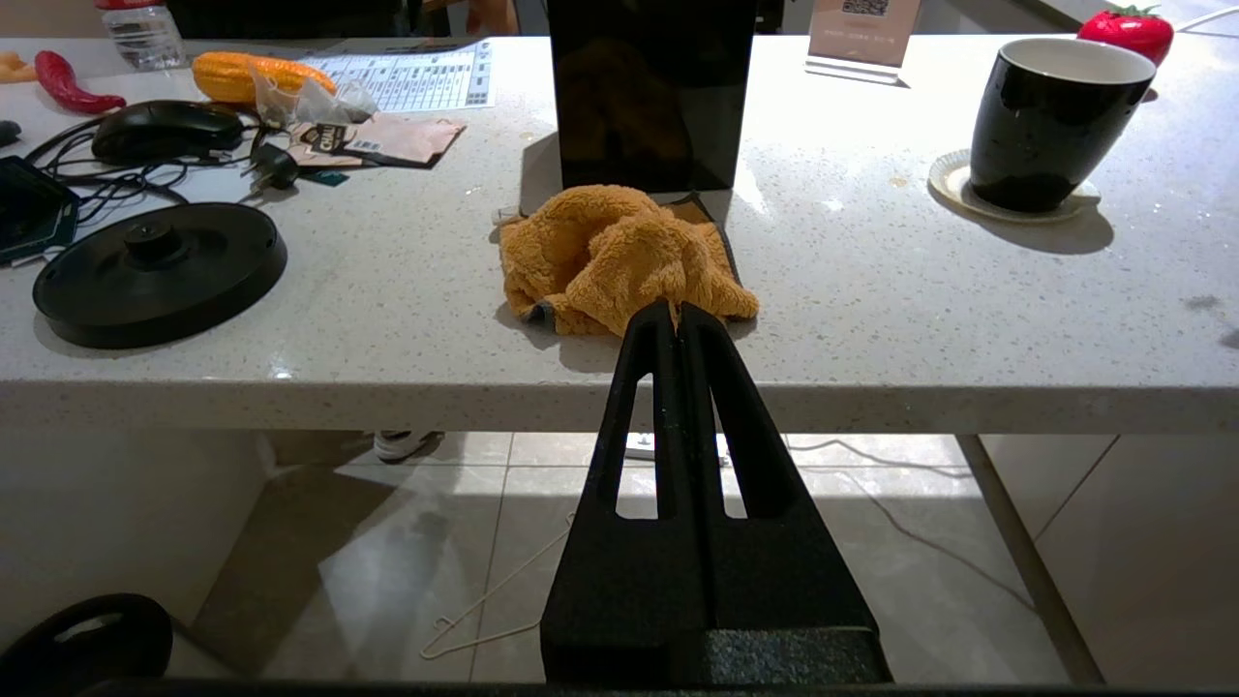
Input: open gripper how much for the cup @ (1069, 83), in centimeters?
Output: 8.7 cm.
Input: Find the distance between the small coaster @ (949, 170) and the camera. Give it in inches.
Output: 19.3 in.
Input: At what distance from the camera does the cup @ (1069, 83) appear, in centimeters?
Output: 38.0 cm.
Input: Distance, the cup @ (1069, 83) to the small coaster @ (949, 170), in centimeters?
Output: 11.2 cm.
